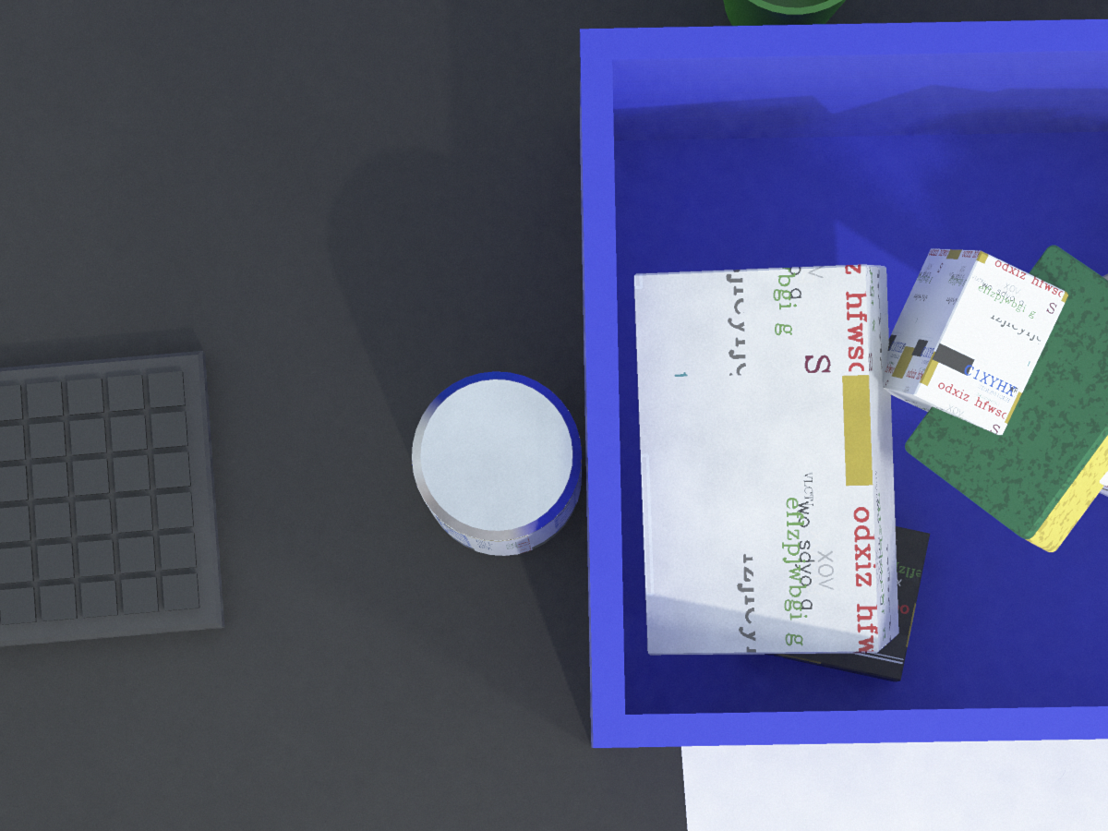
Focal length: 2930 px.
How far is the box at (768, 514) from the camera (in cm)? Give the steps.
Actual size ≈ 16.3 cm
Edges: (760, 269), (773, 653)
Apparent size = √((773 − 760)² + (653 − 269)²) = 384 px
Distance from the camera = focal length × actual size / apparent size = 2930 × 16.3 / 384 = 124.4 cm
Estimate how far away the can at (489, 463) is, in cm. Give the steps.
Actual size ≈ 7.3 cm
Edges: (413, 463), (581, 463)
Apparent size = 581 − 413 = 168 px
Distance from the camera = focal length × actual size / apparent size = 2930 × 7.3 / 168 = 127.3 cm
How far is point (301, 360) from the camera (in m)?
1.385
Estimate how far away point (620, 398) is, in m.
1.379
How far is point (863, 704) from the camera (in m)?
1.362
